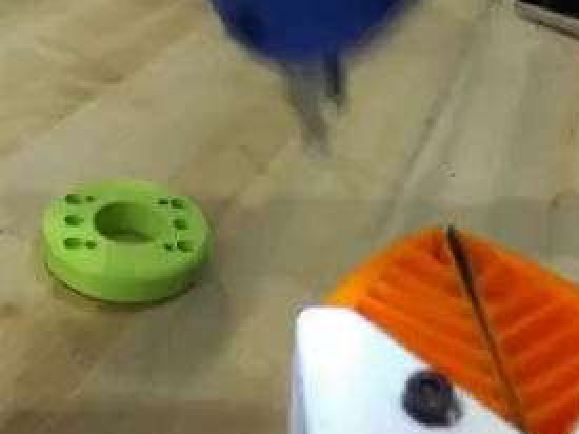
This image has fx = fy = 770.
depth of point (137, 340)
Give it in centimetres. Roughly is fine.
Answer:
37 cm
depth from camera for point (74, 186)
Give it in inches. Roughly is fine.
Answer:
18 in
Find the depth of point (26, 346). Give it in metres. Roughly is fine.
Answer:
0.36 m
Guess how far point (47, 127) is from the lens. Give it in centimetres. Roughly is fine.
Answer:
51 cm
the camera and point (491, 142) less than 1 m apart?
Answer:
yep
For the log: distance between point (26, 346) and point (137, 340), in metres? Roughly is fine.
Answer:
0.05 m
